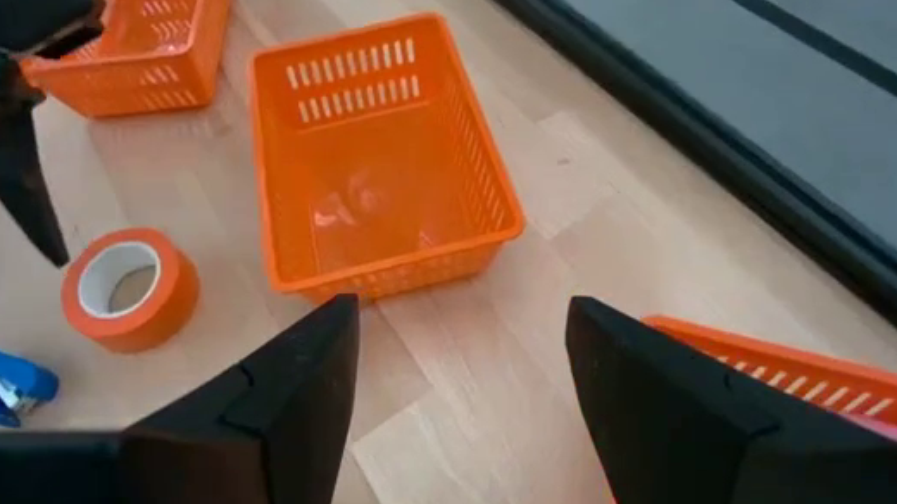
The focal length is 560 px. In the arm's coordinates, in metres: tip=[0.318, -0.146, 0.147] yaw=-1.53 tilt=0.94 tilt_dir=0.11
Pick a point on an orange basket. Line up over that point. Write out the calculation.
Orange basket: pixel (387, 194)
Going straight down, the gripper lands at: (478, 469)
Offset right in the image ≈ -0.044 m
Offset up in the image ≈ 0.148 m
Image right, in the arm's axes = (cos(yaw), sin(yaw)) = (cos(-1.53), sin(-1.53)) = (0.041, -0.999)
Image up, in the arm's axes = (-sin(yaw), cos(yaw)) = (0.999, 0.041)
Move = offset right × image right + offset up × image up = -0.044 × (0.041, -0.999) + 0.148 × (0.999, 0.041) = (0.146, 0.050) m
Target = tip + move = (0.318, -0.146) + (0.146, 0.050) = (0.464, -0.096) m
Distance to move = √(0.146² + 0.050²) = 0.154 m
Lined up to begin with (within 0.02 m)? 0.154 ≥ 0.02, so no
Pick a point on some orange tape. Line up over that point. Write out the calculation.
Orange tape: pixel (130, 330)
Going straight down, the gripper lands at: (478, 469)
Offset right in the image ≈ -0.164 m
Offset up in the image ≈ 0.061 m
Image right, in the arm's axes = (cos(yaw), sin(yaw)) = (cos(-1.53), sin(-1.53)) = (0.041, -0.999)
Image up, in the arm's axes = (-sin(yaw), cos(yaw)) = (0.999, 0.041)
Move = offset right × image right + offset up × image up = -0.164 × (0.041, -0.999) + 0.061 × (0.999, 0.041) = (0.054, 0.166) m
Target = tip + move = (0.318, -0.146) + (0.054, 0.166) = (0.372, 0.020) m
Distance to move = √(0.054² + 0.166²) = 0.175 m
Lined up to begin with (within 0.02 m)? 0.175 ≥ 0.02, so no
